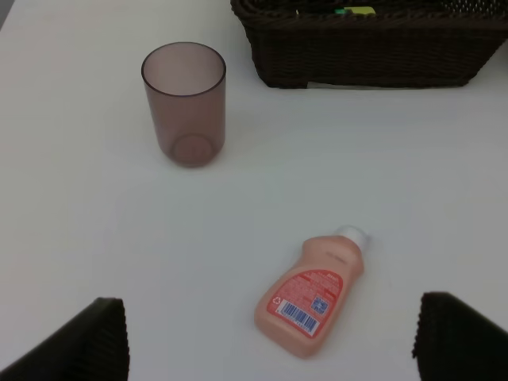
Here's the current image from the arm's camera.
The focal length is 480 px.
1. Which direction, right or left, should a viewer glance to move from the pink bottle @ (x=312, y=294) over to the upright mauve cup in this picture?
Left.
2. To place a cup beside the pink bottle @ (x=312, y=294) on the side away from the upright mauve cup, should it go right or left of the pink bottle @ (x=312, y=294) in the image?
Right.
3. If you scatter-plot the objects' pixel coordinates on matplotlib's default y-up axes without inverting them, which of the upright mauve cup or the pink bottle @ (x=312, y=294) is plotted lower?
The upright mauve cup.
4. Taking the top-left corner as the origin, which would have the maximum y pixel coordinate, the pink bottle @ (x=312, y=294) or the upright mauve cup?
The pink bottle.
